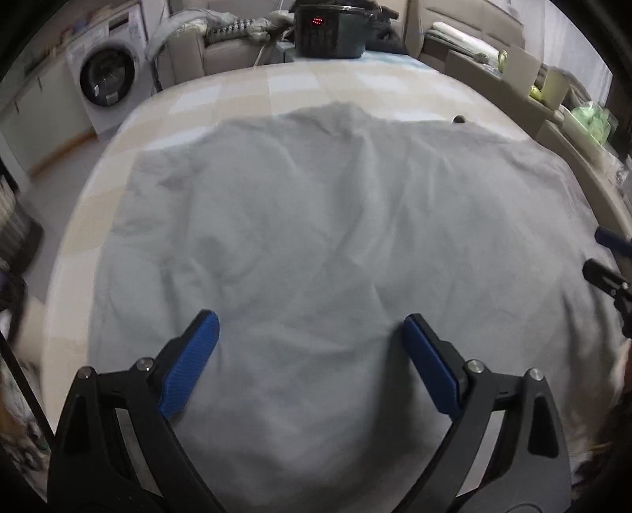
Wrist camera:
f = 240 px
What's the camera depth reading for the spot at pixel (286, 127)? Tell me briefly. The camera is 8.0 in from the spot at pixel (286, 127).
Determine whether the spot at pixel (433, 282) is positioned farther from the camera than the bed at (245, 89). No.
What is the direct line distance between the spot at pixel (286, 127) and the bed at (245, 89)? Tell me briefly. Somewhere around 5.9 in.
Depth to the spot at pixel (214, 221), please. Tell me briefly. Roughly 5.6 in from the viewpoint.
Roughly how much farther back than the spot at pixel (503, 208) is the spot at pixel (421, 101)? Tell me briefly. Looks like 4.4 in.
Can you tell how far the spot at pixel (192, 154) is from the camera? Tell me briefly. 7.3 in from the camera.
